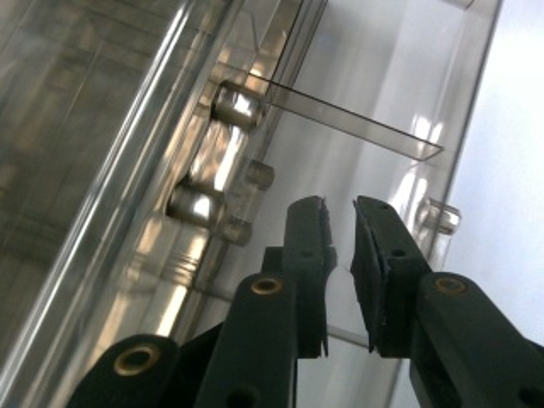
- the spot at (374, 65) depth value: 178 millimetres
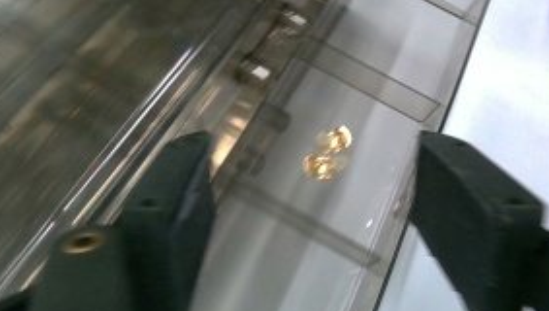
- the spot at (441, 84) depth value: 238 millimetres
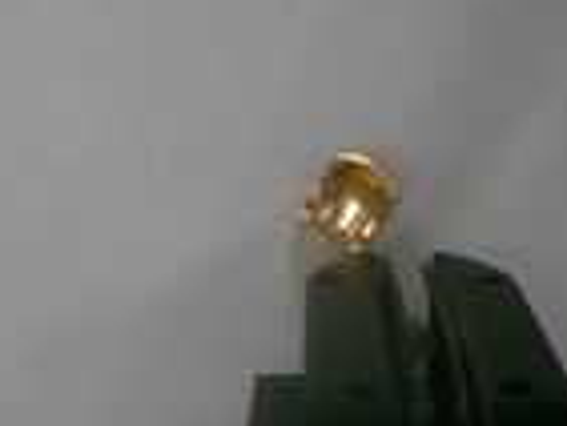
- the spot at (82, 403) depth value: 112 millimetres
